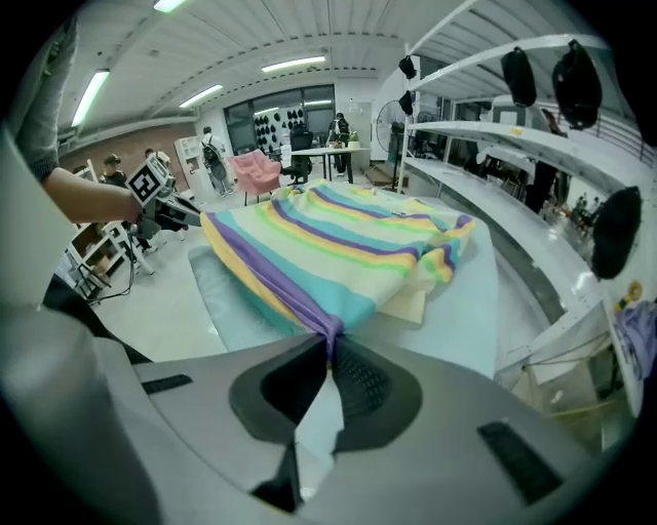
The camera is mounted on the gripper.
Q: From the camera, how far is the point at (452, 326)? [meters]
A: It's roughly 0.162 meters from the lens.
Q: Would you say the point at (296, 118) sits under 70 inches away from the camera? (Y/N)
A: N
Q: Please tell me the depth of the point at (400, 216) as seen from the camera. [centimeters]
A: It's about 34.8 centimeters away.
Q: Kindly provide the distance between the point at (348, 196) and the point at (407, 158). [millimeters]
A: My estimate is 1556 millimeters.
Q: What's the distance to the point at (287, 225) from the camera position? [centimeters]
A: Roughly 31.8 centimeters.
